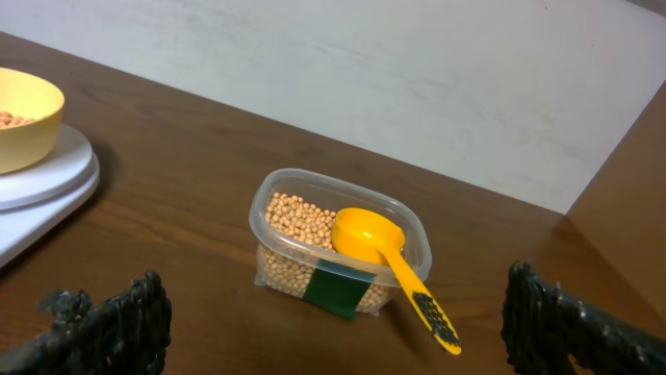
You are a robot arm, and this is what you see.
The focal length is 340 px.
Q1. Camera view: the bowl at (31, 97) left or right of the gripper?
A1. left

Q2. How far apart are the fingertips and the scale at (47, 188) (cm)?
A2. 28.0 cm

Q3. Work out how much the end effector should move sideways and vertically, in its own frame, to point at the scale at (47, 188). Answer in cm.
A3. left 22.3 cm, down 4.0 cm

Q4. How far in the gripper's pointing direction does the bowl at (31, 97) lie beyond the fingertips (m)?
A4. 0.229 m

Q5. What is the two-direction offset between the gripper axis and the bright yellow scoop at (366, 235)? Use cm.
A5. right 3.0 cm, down 8.8 cm

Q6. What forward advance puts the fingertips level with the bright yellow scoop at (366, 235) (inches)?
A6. 6.8 in

